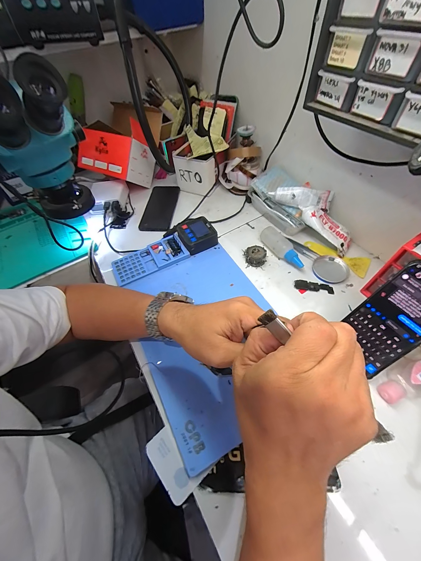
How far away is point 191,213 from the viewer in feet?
1.704

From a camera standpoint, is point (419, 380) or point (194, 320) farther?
point (419, 380)

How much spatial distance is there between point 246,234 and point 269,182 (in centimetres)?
13.7

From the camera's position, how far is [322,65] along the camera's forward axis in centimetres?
27.0

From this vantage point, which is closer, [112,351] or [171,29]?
[171,29]

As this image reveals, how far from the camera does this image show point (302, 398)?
138mm

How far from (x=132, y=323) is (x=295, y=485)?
0.754ft

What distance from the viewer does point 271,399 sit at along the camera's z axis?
0.146 m

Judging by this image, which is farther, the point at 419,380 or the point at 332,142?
the point at 332,142

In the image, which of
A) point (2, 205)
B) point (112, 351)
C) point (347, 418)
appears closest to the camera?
point (347, 418)

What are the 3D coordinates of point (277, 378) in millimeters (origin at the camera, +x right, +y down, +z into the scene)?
(44, 65, 144)

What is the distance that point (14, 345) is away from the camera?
0.840 ft

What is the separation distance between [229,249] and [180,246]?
0.105 metres

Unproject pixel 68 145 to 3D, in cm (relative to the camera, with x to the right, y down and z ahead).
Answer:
(-22.9, -21.9, 35.3)

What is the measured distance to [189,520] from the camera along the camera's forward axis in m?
0.780

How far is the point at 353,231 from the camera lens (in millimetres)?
454

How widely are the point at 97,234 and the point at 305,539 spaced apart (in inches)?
22.22

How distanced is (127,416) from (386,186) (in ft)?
2.106

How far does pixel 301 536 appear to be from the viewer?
0.146 m

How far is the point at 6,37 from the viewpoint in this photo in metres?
0.472

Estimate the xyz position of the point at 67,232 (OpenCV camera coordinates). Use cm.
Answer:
(-34.2, -11.4, 52.0)

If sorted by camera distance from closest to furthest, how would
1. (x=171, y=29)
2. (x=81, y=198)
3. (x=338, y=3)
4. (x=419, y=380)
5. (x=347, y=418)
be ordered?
(x=347, y=418)
(x=338, y=3)
(x=419, y=380)
(x=81, y=198)
(x=171, y=29)

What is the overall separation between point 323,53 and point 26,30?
0.567m
